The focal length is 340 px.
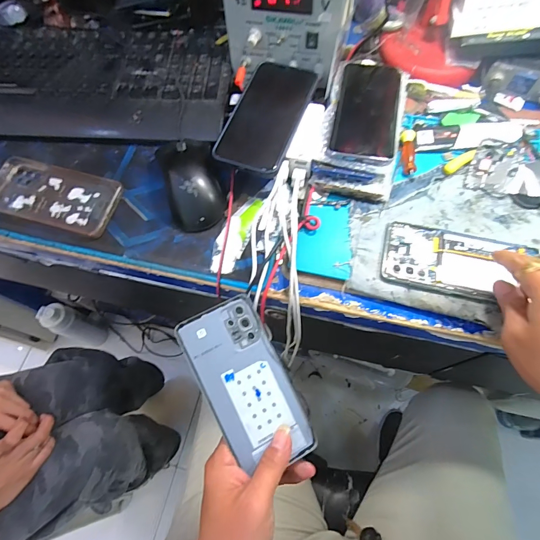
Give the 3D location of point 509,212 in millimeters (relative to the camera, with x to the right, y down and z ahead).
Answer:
(271, -65, 389)

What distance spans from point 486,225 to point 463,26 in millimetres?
258

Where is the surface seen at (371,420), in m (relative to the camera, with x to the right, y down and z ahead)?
(0.308, 0.456, 1.043)

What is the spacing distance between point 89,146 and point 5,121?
0.418 feet

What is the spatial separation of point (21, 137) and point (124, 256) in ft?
0.859

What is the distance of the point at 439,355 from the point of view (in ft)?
1.498

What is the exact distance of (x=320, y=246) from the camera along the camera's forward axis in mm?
383

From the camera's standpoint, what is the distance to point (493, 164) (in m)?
0.401

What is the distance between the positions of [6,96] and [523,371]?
67.6 cm

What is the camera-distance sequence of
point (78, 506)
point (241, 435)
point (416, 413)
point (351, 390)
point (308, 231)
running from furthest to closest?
point (351, 390) > point (416, 413) > point (78, 506) > point (308, 231) > point (241, 435)

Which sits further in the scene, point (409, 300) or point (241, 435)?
point (409, 300)

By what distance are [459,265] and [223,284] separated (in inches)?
9.85

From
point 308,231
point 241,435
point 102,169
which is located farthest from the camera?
point 102,169

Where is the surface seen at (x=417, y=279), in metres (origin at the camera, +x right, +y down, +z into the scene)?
(0.153, 0.010, 0.357)

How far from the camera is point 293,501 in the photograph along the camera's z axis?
1.590 feet

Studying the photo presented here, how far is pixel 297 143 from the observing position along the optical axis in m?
0.403

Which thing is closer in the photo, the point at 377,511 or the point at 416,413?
the point at 377,511

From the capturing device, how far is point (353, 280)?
36.2 cm

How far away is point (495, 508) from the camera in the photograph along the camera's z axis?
464 mm

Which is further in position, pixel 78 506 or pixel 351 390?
pixel 351 390

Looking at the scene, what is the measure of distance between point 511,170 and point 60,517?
80.0cm

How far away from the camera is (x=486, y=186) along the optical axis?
401 mm

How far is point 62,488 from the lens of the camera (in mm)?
510
